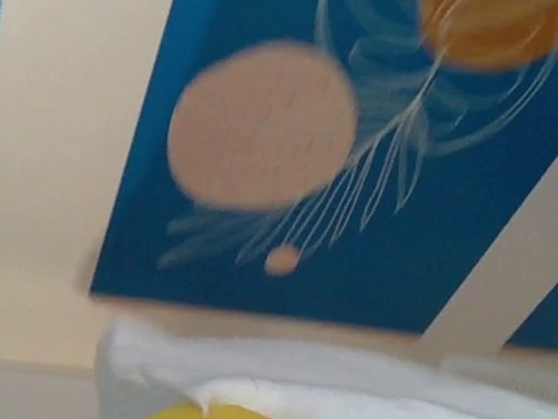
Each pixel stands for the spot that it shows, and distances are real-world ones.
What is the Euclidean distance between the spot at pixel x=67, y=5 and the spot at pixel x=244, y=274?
0.330m.
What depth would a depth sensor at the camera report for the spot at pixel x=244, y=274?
0.655m.
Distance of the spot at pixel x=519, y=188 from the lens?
0.667m.
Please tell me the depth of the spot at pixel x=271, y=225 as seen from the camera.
0.622m.
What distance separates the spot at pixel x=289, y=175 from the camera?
0.588m.
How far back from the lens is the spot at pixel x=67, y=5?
0.442m.
